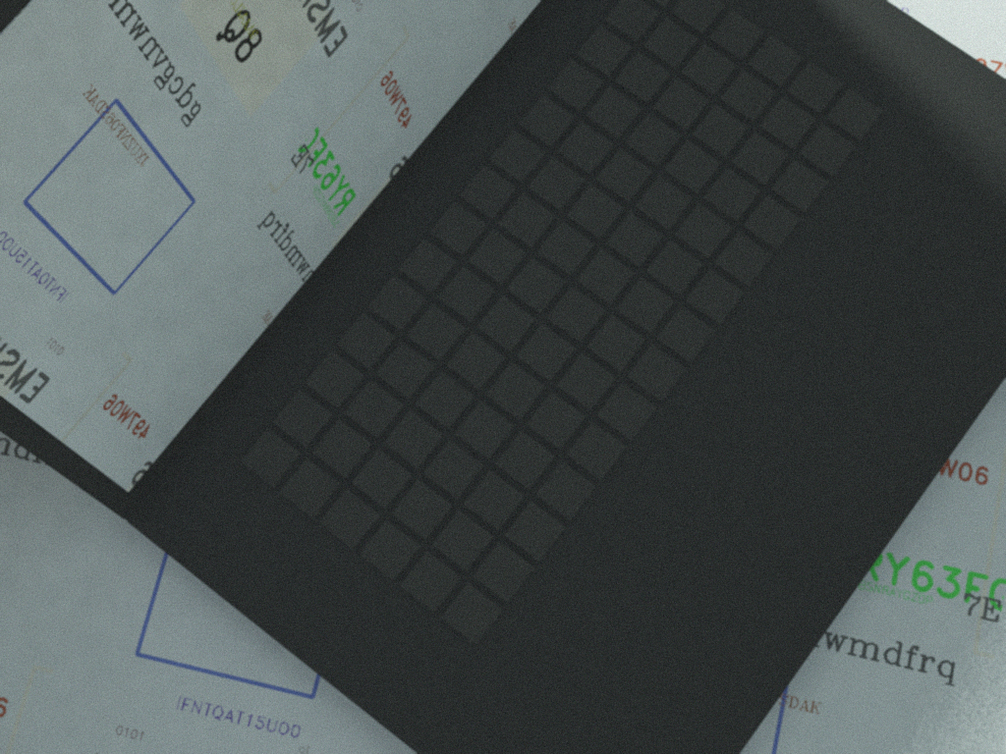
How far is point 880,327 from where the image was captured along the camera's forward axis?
578mm

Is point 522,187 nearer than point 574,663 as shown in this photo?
No

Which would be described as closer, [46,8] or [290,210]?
[46,8]

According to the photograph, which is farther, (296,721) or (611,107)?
(611,107)

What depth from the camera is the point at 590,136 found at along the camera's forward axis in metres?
0.60

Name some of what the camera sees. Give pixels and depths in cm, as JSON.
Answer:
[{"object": "laptop", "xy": [506, 330], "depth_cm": 57.7}]

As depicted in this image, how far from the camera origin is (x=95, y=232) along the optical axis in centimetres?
46.2

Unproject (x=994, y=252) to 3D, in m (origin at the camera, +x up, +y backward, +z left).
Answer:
(0.048, -0.585, -0.190)

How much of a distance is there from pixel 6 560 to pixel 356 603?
135 millimetres

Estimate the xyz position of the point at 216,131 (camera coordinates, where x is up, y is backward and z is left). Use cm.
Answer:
(7.9, -48.3, 9.1)

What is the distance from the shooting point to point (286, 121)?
0.51m

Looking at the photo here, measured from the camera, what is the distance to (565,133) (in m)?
0.60

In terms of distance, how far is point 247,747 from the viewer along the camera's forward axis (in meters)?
0.55

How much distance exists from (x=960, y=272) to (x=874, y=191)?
0.04 metres

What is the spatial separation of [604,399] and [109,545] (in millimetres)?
194

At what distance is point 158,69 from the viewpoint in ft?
1.46

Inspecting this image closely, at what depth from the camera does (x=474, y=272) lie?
58.4 cm

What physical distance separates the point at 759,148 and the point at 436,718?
0.25 metres
